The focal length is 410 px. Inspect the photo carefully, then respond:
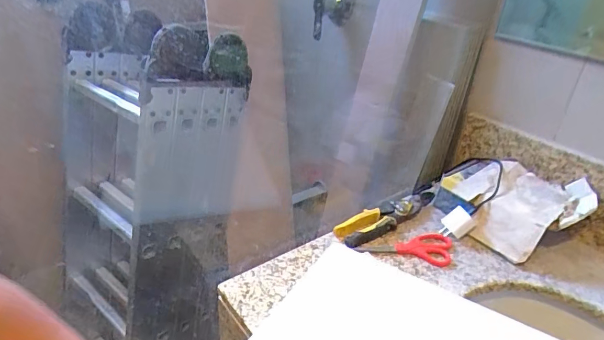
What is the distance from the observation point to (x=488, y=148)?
0.836 meters

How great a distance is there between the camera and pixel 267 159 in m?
0.930

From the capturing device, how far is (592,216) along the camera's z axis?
71.0 centimetres

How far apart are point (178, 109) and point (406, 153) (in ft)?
1.619

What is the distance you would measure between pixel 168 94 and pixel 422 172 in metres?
0.545

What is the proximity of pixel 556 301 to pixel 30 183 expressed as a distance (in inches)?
53.24

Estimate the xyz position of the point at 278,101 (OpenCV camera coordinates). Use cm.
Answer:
(-7.1, -20.5, 121.7)

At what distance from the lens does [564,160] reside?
724 mm

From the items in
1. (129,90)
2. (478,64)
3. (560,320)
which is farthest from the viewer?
(129,90)

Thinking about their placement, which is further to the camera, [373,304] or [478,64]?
[478,64]

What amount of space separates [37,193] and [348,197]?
3.220 feet

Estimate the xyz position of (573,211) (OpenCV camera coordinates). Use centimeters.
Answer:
(45.7, 7.0, 68.8)

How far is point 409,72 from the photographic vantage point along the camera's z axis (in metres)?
0.864

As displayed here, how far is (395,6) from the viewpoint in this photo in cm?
87.8

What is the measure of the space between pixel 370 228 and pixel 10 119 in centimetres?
110.5

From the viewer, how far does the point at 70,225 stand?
4.000 ft

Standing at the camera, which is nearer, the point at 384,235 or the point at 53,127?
the point at 384,235

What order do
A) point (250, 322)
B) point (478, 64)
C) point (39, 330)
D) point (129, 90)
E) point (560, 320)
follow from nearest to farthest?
1. point (39, 330)
2. point (250, 322)
3. point (560, 320)
4. point (478, 64)
5. point (129, 90)

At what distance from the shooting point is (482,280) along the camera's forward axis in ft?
2.113

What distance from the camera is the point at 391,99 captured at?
919 millimetres

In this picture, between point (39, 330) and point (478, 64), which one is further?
point (478, 64)

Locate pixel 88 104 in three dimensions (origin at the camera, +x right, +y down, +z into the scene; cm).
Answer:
(-52.1, -15.9, 99.4)

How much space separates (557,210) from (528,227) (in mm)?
56
